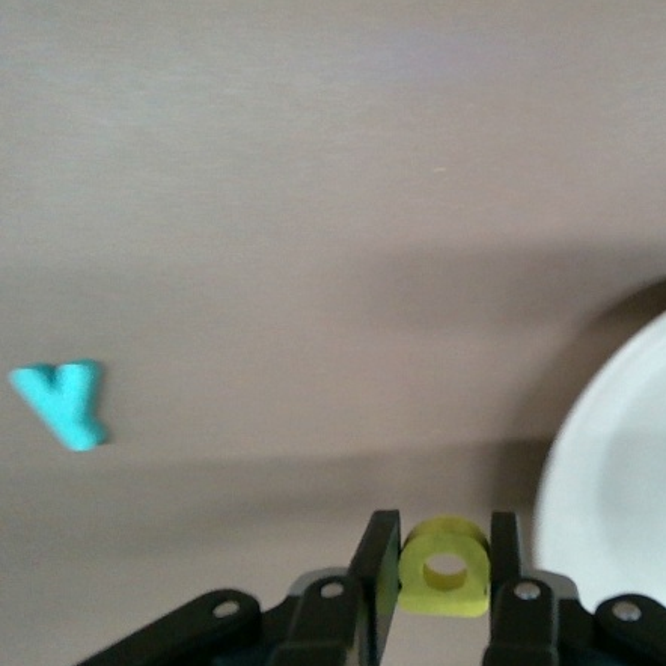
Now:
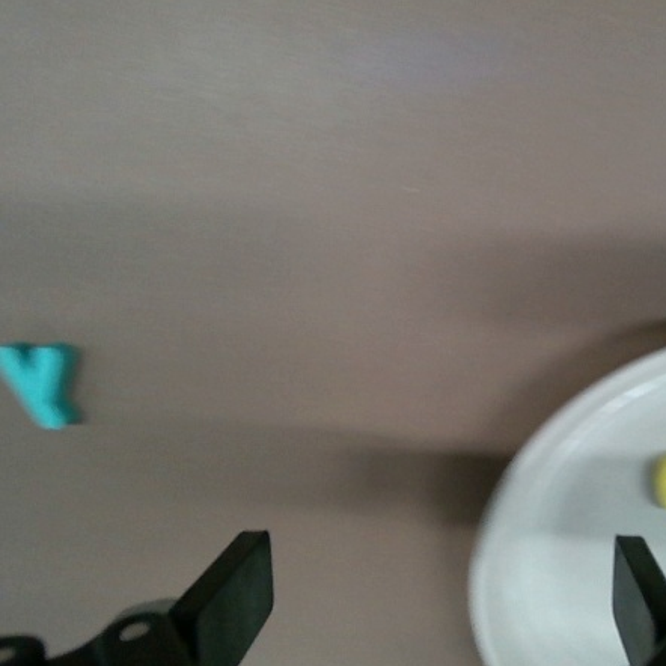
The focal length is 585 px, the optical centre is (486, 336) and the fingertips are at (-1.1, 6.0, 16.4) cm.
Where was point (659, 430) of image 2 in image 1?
out of view
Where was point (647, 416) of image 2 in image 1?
out of view
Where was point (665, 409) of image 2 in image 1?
out of view
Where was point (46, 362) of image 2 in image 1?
[73, 380]
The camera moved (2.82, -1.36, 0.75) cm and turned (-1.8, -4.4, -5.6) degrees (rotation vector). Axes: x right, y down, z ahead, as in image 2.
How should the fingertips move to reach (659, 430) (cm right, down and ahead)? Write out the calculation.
In image 1: out of view, so can't triangulate
Depth by eye ≈ 20.8 cm
Right of the camera = (x - centre x) · depth / focal length = (659 - 486) · 20.8 / 585 = 6.2 cm
Down from the camera = (y - centre y) · depth / focal length = (430 - 336) · 20.8 / 585 = 3.3 cm
From the fingertips = (right, down, depth) - fingertips = (6.2, 3.3, 20.8) - (-1.1, 6.0, 16.4) = (7.3, -2.7, 4.4) cm
If I closed now, would that point be between the fingertips? no
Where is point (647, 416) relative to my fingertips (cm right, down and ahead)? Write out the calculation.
In image 1: out of view, so can't triangulate
Depth by eye ≈ 20.6 cm
Right of the camera = (x - centre x) · depth / focal length = (647 - 486) · 20.6 / 585 = 5.7 cm
Down from the camera = (y - centre y) · depth / focal length = (416 - 336) · 20.6 / 585 = 2.8 cm
From the fingertips = (right, down, depth) - fingertips = (5.7, 2.8, 20.6) - (-1.1, 6.0, 16.4) = (6.8, -3.2, 4.2) cm
If I closed now, would that point be between the fingertips? no
